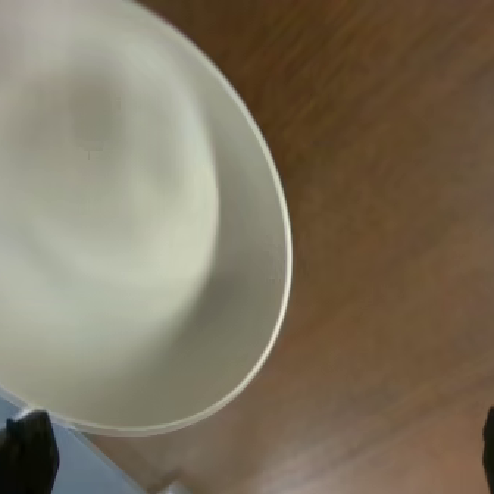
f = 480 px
Is the white bowl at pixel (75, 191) left or right of the gripper, and by how much? Reply in plain English. With respect to the gripper tips, the lateral displacement of the white bowl is 0.098 metres to the left.
Looking down the gripper's axis, how far ahead of the tips is the white bowl? Reply in plain English. Projected onto the approach axis, the distance from the fingertips to the white bowl comes to 0.172 metres.
